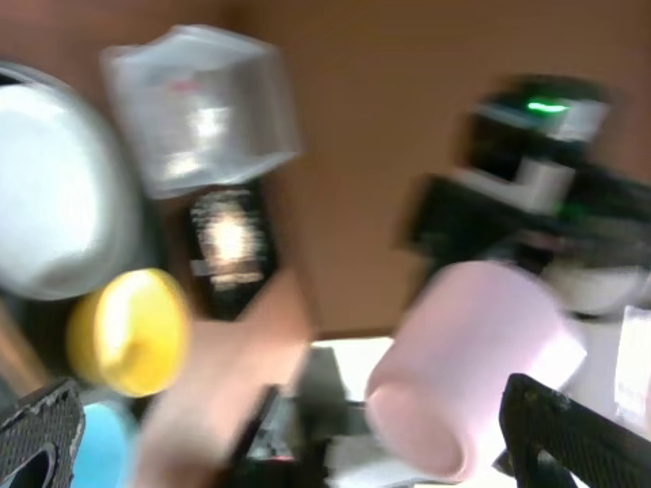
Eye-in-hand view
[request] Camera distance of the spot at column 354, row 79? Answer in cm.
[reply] I'd say 85.6 centimetres.
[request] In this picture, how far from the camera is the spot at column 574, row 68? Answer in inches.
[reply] Around 30.8 inches.
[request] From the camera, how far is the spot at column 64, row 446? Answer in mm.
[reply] The camera is 85 millimetres from the spot at column 64, row 446.
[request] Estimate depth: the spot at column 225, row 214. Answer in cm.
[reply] Its depth is about 70.1 centimetres.
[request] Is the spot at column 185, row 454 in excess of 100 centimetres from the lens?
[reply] no
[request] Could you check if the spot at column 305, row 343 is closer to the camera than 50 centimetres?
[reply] no
